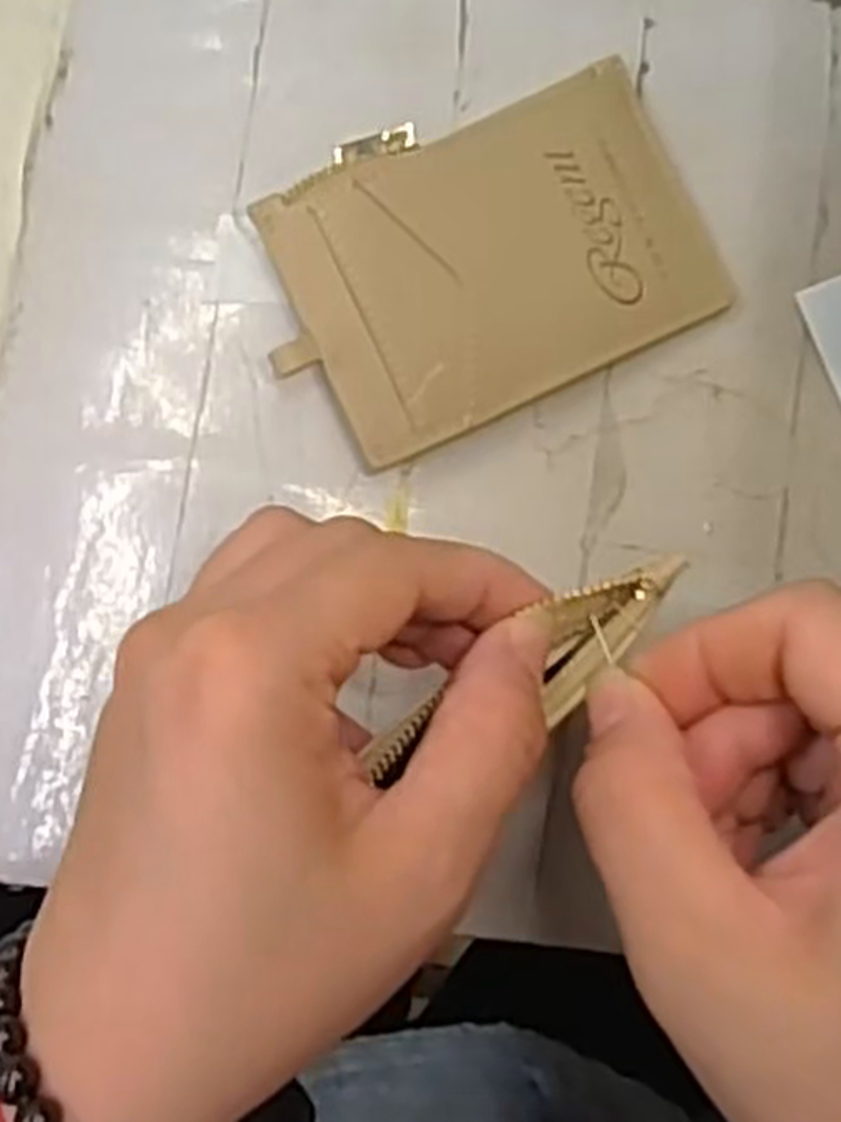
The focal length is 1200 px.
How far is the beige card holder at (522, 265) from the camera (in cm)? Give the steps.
Edge pixels: (275, 369), (681, 177)
Physical size ≈ 11.5 cm
Size in pixels = √((681 - 275)² + (369 - 177)²) = 449 px
Distance = focal length × physical size / size in pixels = 1200 × 11.5 / 449 = 30.7 cm
